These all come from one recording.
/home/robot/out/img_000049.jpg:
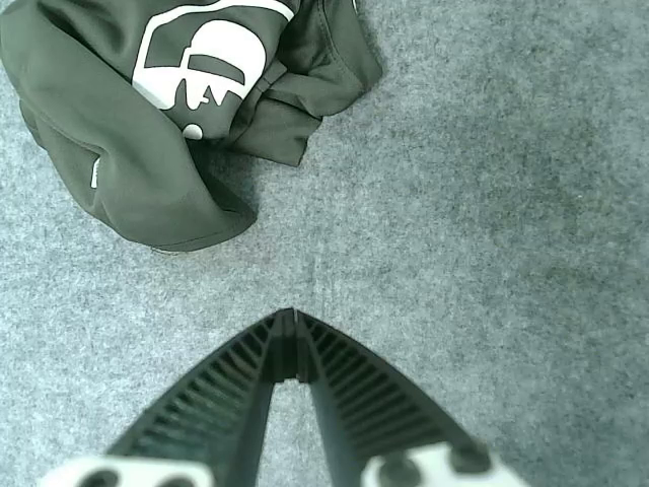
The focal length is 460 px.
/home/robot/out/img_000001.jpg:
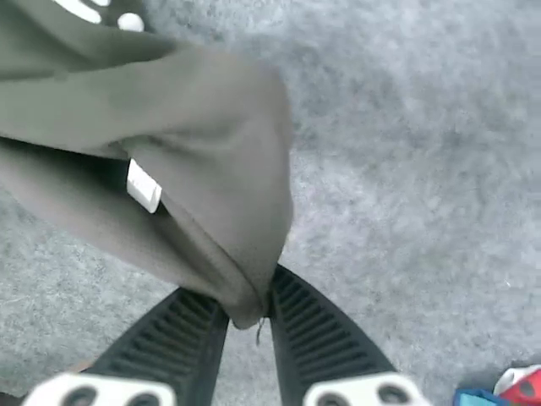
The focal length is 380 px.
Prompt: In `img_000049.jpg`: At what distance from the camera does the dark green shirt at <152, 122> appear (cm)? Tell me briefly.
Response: I'd say 22.3 centimeters.

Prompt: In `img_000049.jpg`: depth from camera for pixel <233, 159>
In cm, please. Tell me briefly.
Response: Roughly 27.0 centimeters from the viewpoint.

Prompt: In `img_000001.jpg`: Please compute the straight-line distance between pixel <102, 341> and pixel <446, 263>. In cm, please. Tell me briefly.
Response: Around 22.6 centimeters, point to point.

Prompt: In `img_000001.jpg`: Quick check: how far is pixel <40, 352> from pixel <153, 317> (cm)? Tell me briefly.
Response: Roughly 21.0 centimeters.

